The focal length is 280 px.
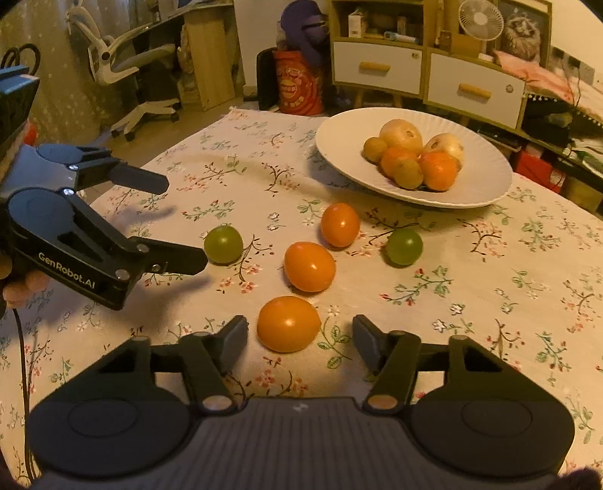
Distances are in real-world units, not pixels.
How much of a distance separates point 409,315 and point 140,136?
1.806 metres

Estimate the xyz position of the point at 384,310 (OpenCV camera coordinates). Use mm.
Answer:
(56, 36, 175)

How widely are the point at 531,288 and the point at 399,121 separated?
213 millimetres

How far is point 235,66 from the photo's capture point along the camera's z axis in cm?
156.0

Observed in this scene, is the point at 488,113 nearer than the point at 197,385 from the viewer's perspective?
No

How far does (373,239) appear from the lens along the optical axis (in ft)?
0.730

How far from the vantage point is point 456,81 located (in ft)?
2.415

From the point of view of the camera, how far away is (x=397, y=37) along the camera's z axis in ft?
2.495

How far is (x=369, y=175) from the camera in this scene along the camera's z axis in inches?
9.68

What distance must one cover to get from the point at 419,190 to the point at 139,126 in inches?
76.17

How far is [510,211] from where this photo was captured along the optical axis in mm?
224

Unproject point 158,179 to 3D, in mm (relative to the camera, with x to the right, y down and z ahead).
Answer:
(-123, -67, 217)

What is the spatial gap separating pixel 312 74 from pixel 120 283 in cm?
133.0

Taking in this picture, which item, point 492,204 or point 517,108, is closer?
point 492,204

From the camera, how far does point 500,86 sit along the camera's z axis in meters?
0.641

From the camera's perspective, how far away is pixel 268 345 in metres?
0.155

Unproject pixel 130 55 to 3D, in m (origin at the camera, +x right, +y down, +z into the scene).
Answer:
(-1.237, -1.469, 1.365)

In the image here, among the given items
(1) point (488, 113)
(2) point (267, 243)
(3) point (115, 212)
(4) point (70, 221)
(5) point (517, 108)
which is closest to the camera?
(4) point (70, 221)

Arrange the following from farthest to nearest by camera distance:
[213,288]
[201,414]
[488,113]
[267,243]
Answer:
1. [488,113]
2. [267,243]
3. [213,288]
4. [201,414]

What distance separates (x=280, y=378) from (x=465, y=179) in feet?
0.826

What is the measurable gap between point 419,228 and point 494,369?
171 millimetres

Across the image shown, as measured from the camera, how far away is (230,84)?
159.0cm

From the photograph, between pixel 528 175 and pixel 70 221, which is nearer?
pixel 70 221
